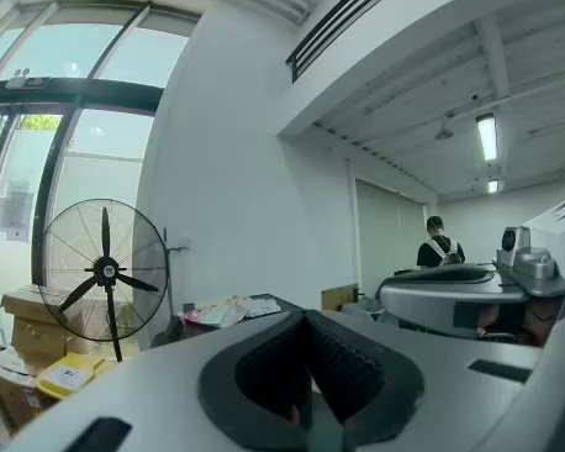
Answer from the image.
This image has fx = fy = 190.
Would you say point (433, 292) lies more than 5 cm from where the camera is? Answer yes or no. Yes
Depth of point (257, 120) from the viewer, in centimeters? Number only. 170.4
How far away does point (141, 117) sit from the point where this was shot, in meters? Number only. 1.408
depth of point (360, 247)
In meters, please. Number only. 2.553
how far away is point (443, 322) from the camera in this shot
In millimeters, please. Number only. 87
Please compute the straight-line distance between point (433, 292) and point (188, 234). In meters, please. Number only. 1.451
